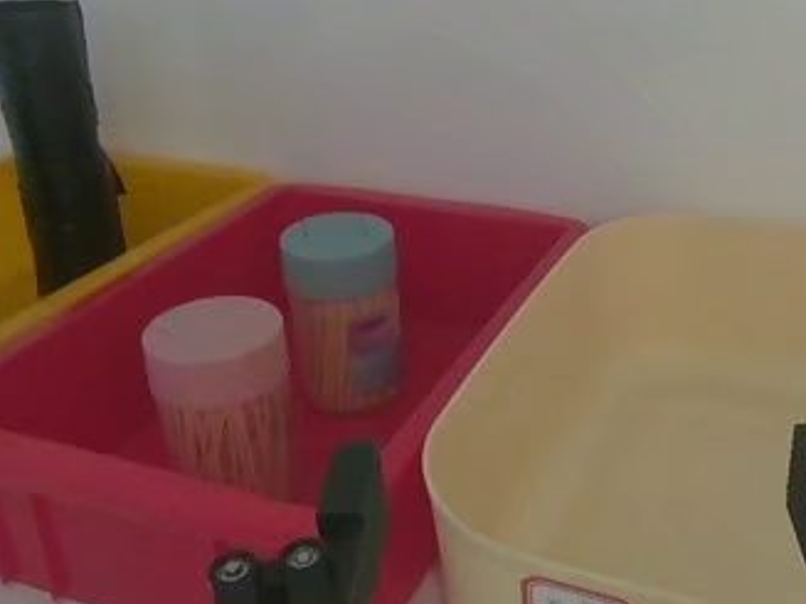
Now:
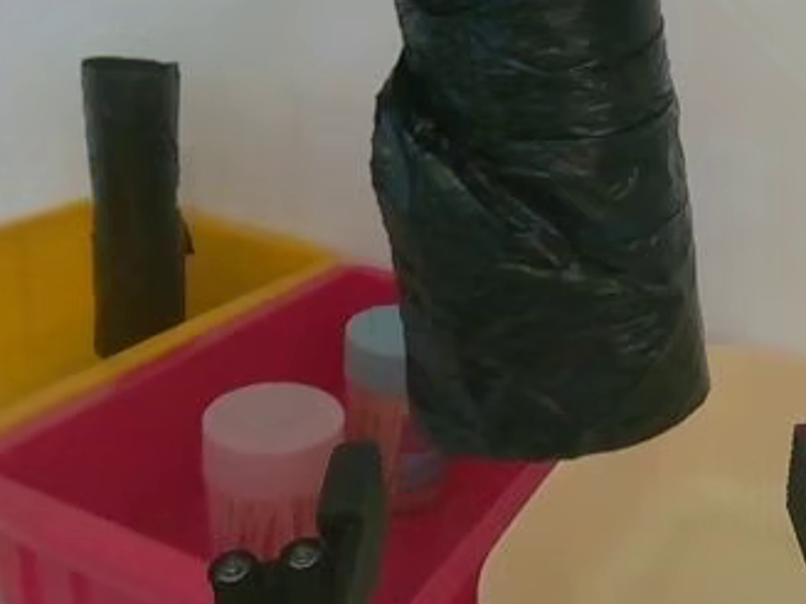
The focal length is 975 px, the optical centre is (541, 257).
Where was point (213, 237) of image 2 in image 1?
[143, 175]
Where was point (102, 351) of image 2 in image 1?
[41, 290]
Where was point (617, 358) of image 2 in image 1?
moved
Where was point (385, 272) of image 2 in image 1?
[318, 186]
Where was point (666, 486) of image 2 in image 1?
[617, 358]
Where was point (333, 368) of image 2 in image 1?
[271, 278]
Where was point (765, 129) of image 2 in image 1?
out of view
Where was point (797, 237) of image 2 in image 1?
[716, 99]
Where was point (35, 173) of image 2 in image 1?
out of view
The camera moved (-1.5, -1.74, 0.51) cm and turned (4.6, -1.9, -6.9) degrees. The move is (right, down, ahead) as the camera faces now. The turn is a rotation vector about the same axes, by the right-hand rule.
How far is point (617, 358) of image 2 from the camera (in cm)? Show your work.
Same point in image 1: it moved, so can't triangulate
Depth ≈ 18.5 cm
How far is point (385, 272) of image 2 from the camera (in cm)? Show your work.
Same point in image 1: (318, 186)
Lens distortion: small
Corrected for the turn = (318, 186) rotated by (-4.6, 1.9, 6.9) degrees = (358, 240)
Disparity in y = 240 - 272 = -32 px
Pixels from centre = 240 - 257 = -17 px
Depth = (focal length × move down - pixels from centre × move ahead) / disparity = (975 × (-1.74) - (-17) × 0.51) / (-32) = (-1696.5 - (-8.67)) / (-32) = -1687.83 / (-32) = 52.7 cm
